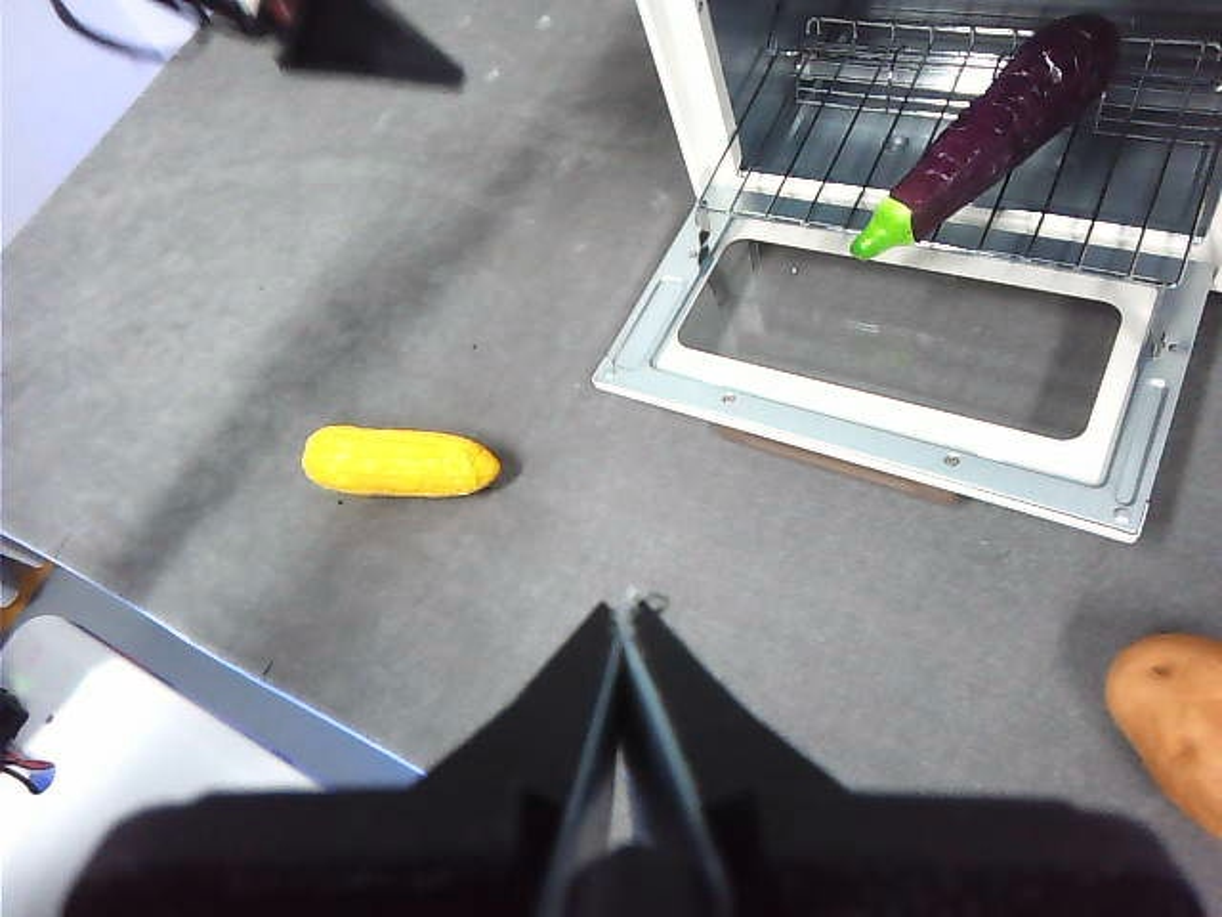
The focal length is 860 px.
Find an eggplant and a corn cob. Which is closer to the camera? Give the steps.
Eggplant: at (999, 119), depth ~ 41.7 cm
Corn cob: at (400, 461), depth ~ 52.2 cm
Compare the depths: 41.7 < 52.2
Closer: eggplant
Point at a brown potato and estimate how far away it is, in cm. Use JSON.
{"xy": [1175, 728], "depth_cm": 33.9}
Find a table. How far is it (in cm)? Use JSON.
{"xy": [382, 249], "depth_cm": 67.6}
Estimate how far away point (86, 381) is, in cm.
69.8
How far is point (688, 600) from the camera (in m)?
0.47
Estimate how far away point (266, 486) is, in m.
0.60
